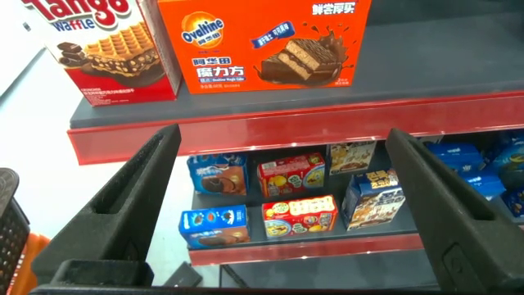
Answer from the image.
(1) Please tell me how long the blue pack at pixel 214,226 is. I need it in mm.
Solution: 122
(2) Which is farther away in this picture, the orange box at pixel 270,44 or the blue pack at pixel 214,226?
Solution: blue pack
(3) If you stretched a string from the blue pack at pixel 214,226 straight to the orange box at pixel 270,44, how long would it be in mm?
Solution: 342
